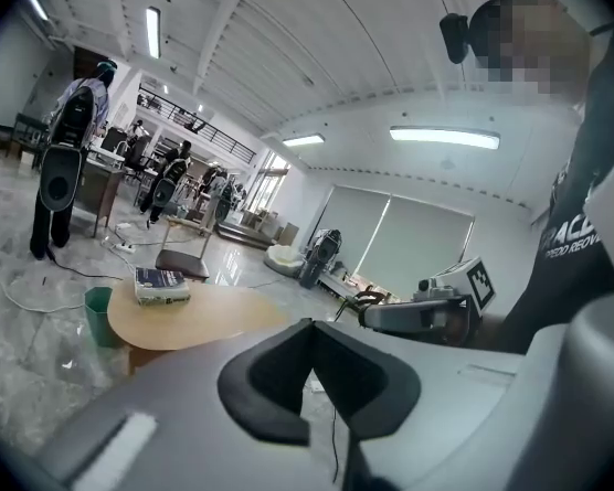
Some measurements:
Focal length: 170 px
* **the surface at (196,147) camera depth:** 7.0 meters.
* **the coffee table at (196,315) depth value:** 0.7 meters.
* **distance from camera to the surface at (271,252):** 3.6 meters.
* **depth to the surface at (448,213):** 2.6 meters.
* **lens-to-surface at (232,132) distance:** 7.6 meters.
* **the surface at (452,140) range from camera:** 1.2 meters.
